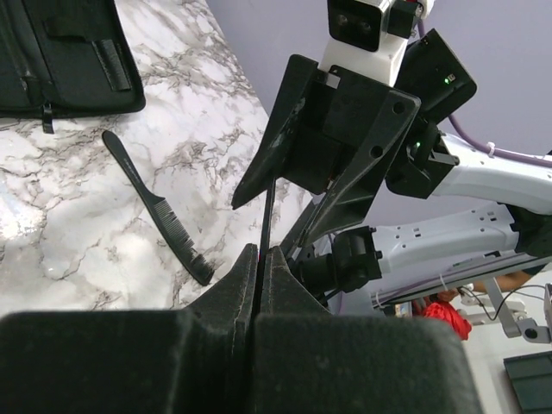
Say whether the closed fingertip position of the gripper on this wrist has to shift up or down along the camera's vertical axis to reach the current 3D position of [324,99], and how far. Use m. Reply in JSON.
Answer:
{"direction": "up", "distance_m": 0.105}

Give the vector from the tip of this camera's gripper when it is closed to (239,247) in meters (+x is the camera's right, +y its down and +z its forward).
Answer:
(-0.050, 0.035, 0.342)

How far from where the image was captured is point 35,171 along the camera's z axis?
285 millimetres

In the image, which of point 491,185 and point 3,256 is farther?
point 491,185

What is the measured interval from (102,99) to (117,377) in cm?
38.8

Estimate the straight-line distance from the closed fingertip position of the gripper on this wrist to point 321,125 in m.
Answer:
0.15

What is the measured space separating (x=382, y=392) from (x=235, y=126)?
623 mm

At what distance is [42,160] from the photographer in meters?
0.29

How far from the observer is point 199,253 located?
41.7cm

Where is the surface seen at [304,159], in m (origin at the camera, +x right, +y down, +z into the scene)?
(0.022, -0.044, 0.284)

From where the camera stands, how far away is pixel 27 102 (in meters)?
0.29

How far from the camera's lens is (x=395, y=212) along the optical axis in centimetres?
81.4

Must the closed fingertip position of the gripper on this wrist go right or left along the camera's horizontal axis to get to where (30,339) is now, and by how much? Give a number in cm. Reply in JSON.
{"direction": "left", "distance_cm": 1.8}

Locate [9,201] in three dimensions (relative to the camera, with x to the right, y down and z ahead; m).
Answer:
(-0.209, -0.008, 0.259)

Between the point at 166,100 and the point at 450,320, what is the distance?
1.38 m

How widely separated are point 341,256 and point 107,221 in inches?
13.72

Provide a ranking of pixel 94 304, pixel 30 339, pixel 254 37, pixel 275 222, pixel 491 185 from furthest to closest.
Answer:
pixel 254 37
pixel 275 222
pixel 491 185
pixel 94 304
pixel 30 339

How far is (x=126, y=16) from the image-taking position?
1.546 ft

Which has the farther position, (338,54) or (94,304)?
(94,304)

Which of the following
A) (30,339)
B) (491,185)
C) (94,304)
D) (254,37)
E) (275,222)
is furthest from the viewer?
(254,37)

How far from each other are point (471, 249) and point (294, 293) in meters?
0.48

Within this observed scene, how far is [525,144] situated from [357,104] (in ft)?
1.90

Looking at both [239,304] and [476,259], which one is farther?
[476,259]

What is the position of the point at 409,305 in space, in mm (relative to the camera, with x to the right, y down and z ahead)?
(451, 326, 1158)

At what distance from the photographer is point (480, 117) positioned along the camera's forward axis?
65.3 cm

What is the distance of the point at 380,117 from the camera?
22.8cm

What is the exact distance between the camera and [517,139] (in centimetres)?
64.6
